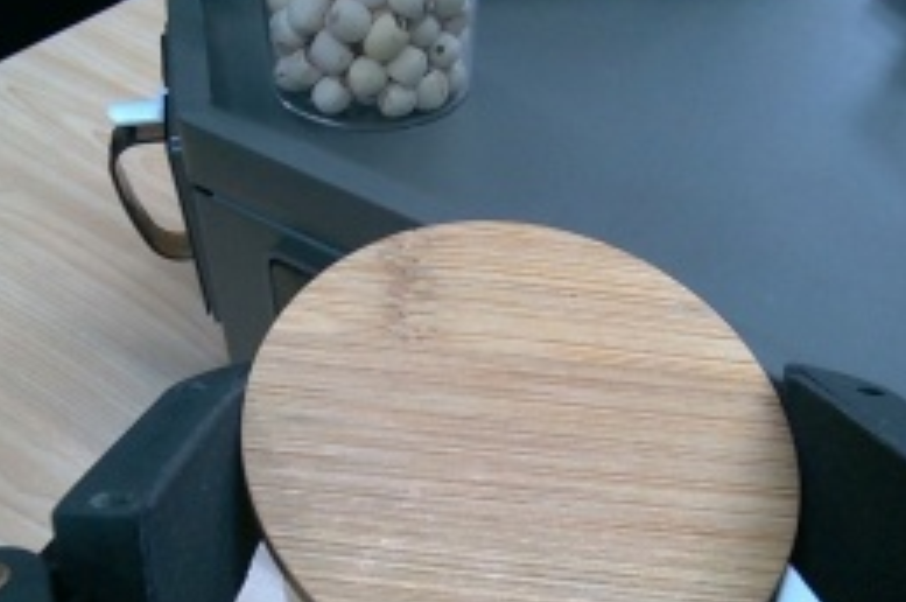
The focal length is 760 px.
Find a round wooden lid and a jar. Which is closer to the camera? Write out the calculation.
Round wooden lid: pixel (519, 463), depth ≈ 8.5 cm
Jar: pixel (365, 8), depth ≈ 19.9 cm
Comparison: 8.5 < 19.9
Closer: round wooden lid
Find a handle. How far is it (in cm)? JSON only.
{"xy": [138, 131], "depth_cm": 25.3}
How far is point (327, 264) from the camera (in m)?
0.191
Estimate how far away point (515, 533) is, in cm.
8.0
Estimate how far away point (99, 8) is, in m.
1.258
